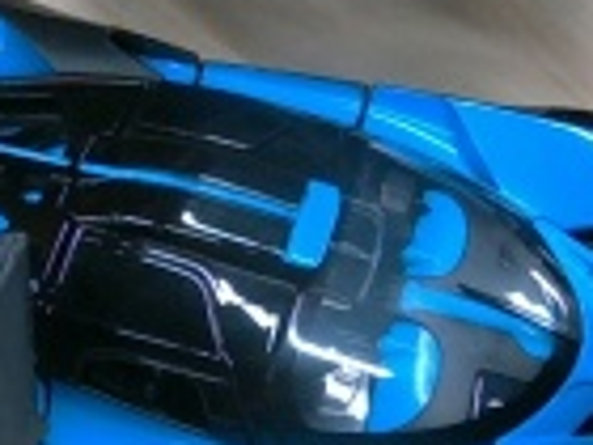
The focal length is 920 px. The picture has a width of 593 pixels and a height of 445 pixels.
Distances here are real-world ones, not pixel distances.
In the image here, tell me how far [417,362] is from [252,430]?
0.020 m

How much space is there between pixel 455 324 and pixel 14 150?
0.057 m

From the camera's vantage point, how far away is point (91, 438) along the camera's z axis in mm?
100

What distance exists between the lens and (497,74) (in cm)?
16.2

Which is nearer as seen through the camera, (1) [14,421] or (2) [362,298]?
(1) [14,421]

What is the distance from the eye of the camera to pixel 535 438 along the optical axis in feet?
0.334

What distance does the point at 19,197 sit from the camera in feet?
0.355

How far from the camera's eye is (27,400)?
9.2 centimetres

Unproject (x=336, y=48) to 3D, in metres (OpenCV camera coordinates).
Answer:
(0.007, -0.031, 0.166)

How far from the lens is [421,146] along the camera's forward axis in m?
0.123

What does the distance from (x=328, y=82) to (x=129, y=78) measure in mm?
28

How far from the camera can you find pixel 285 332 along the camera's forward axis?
10.0cm

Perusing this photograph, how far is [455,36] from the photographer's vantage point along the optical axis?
16.8cm

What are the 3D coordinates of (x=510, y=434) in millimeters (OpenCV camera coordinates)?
(23, 23, 102)

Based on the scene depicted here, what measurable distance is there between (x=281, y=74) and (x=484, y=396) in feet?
0.176

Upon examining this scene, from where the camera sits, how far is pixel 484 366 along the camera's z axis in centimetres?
10.5

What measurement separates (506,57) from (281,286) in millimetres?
82

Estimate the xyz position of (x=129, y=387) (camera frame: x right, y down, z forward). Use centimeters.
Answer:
(-1.9, 1.8, 10.1)

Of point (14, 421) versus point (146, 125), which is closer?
point (14, 421)

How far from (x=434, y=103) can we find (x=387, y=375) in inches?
1.60

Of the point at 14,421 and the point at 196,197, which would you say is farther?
the point at 196,197
